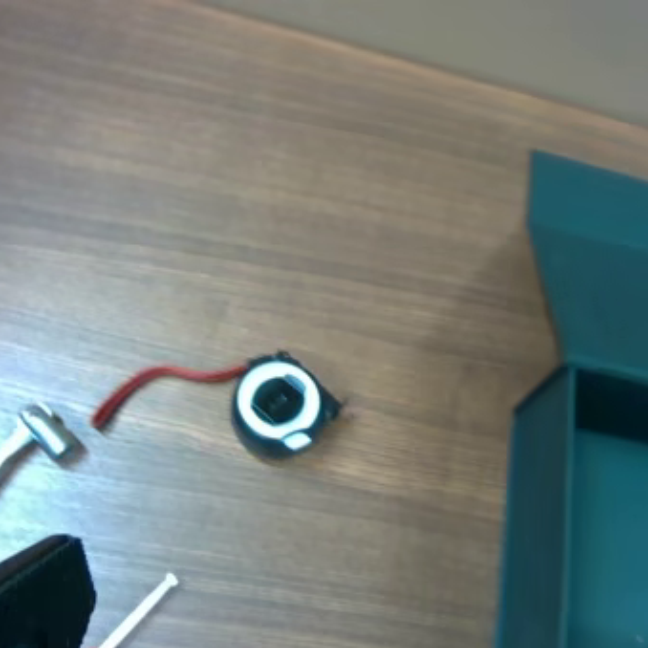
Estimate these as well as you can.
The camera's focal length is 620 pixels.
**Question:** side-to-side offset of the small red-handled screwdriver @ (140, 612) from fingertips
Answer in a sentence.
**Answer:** The left-right offset of the small red-handled screwdriver @ (140, 612) with respect to the end effector is 5.0 in left.

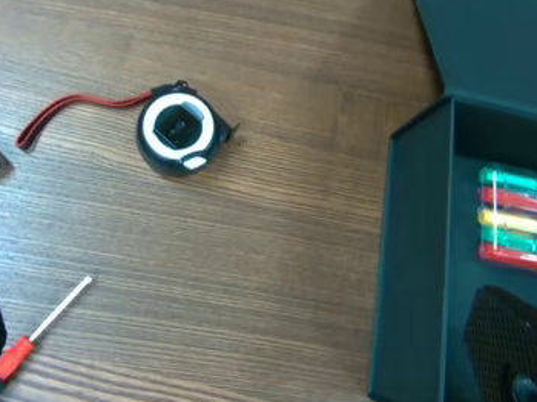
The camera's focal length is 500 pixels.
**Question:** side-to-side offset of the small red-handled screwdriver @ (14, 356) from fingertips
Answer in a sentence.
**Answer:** The left-right offset of the small red-handled screwdriver @ (14, 356) with respect to the end effector is 5.1 in left.

